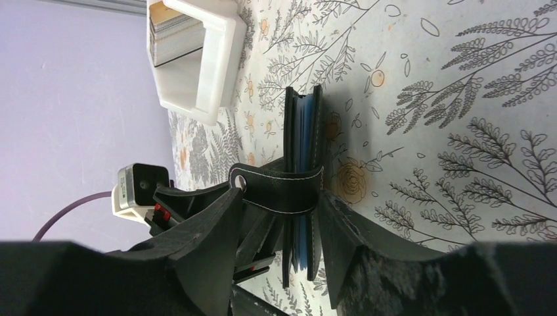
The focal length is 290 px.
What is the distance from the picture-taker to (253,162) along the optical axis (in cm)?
30.4

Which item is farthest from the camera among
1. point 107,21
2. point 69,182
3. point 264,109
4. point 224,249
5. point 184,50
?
point 107,21

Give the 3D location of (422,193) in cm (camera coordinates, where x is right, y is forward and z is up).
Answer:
(6.8, 13.7, -1.5)

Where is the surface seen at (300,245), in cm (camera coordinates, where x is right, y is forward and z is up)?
(1.0, 14.9, -4.4)

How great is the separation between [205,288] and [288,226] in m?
0.074

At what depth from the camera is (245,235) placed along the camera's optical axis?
0.193m

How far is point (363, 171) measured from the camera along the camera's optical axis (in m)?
0.169

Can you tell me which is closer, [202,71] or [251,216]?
[251,216]

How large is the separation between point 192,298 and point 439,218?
0.114 meters

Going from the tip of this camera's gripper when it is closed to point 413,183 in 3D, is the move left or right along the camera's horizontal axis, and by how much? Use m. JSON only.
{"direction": "right", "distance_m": 0.067}

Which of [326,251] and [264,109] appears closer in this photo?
[326,251]

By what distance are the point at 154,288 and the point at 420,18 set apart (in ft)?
0.485

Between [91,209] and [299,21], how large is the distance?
0.706 meters

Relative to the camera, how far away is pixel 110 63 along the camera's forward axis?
30.05 inches

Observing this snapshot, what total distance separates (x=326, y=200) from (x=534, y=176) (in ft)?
0.245

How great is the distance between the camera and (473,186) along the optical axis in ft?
0.383

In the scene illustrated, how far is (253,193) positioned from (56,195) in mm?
727

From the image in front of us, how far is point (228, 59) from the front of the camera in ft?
0.913

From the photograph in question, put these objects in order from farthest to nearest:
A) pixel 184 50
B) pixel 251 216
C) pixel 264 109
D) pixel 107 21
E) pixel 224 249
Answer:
pixel 107 21, pixel 184 50, pixel 264 109, pixel 251 216, pixel 224 249

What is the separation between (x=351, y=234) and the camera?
0.086 metres

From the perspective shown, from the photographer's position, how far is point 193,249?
2.81 inches

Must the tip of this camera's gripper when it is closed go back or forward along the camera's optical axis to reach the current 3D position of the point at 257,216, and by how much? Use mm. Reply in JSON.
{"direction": "forward", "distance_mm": 47}

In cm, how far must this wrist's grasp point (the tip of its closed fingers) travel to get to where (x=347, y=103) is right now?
7.3

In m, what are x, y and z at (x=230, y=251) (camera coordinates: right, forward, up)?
(-0.020, 0.113, -0.036)

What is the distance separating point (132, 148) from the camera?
752mm

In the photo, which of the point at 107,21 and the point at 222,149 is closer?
the point at 222,149

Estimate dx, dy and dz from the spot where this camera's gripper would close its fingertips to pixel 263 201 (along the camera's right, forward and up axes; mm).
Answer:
(-8, -7, -2)
